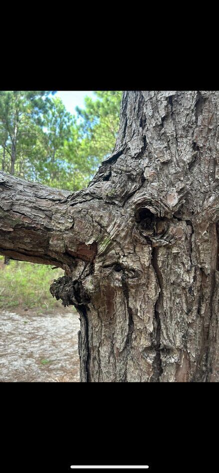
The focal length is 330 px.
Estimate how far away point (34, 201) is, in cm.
71.1
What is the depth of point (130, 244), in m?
0.678
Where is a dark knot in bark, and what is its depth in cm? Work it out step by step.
Location: (69, 291)
Edges: (52, 284), (89, 300)
Size in pixels = sqrt((89 - 52)^2 + (300 - 284)^2) = 40 px
Physical size ≈ 9.0 cm
Distance from the camera = focal length * physical size / size in pixels = 330 * 9.0 / 40 = 74.2 cm
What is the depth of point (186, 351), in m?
0.664
